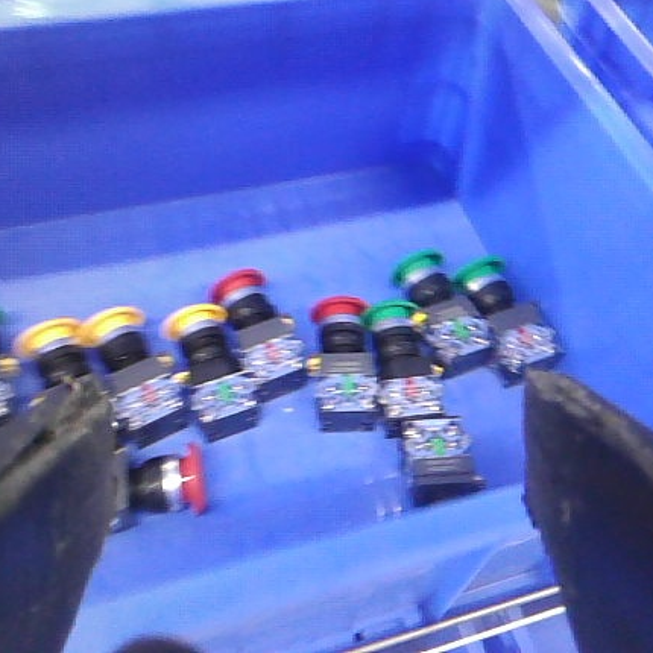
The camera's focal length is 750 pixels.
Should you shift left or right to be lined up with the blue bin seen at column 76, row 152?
left

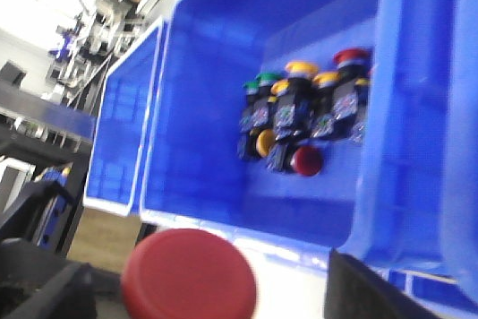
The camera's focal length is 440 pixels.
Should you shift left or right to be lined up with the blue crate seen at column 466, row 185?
right

